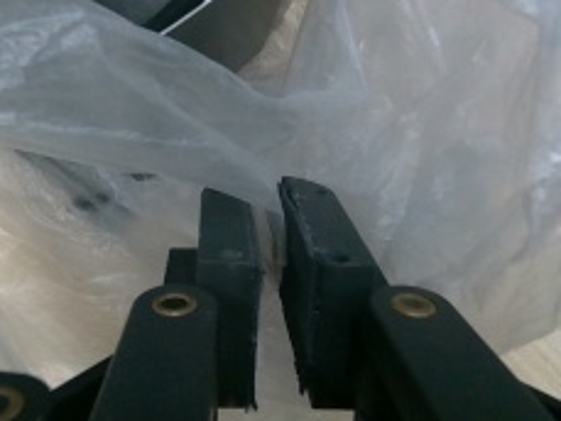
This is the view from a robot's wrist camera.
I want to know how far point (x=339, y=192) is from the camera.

4.5 in

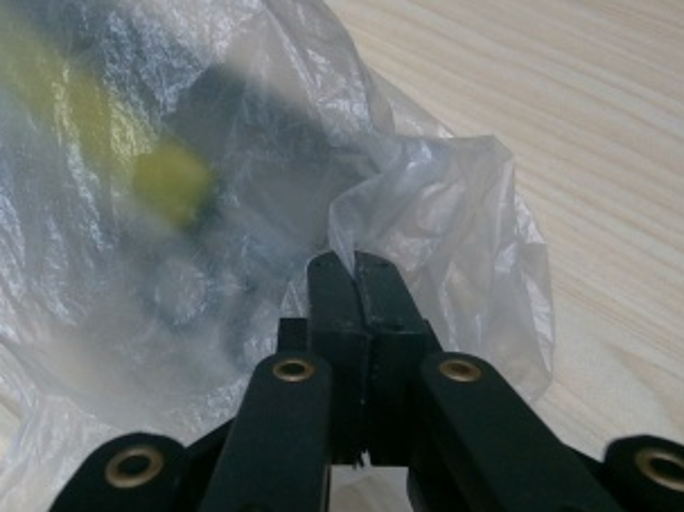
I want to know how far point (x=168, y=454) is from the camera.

2.3 in

